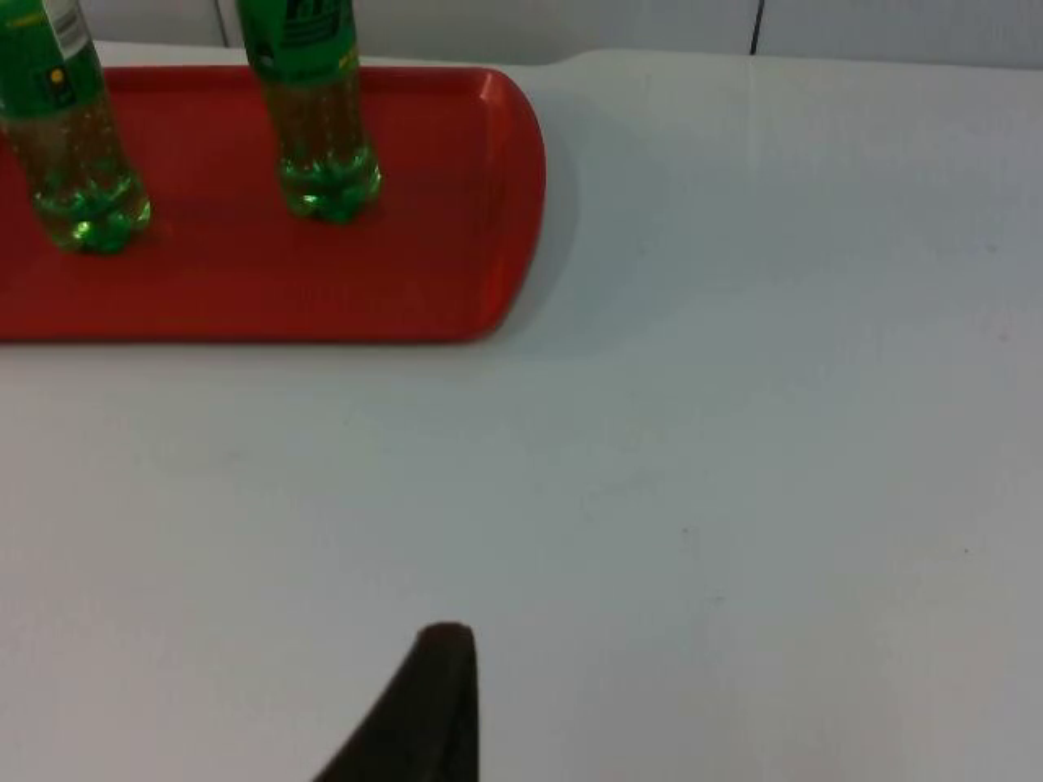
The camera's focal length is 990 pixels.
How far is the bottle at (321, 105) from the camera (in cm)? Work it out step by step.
Physical size: about 5.0 cm
Endpoints: (271, 114), (359, 99)
Size in pixels = sqrt((359 - 271)^2 + (114 - 99)^2) = 89 px
Distance from the camera = focal length * physical size / size in pixels = 990 * 5.0 / 89 = 55.6 cm
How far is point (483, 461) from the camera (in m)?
0.490
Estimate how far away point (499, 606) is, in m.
0.439
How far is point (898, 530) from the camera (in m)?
0.462
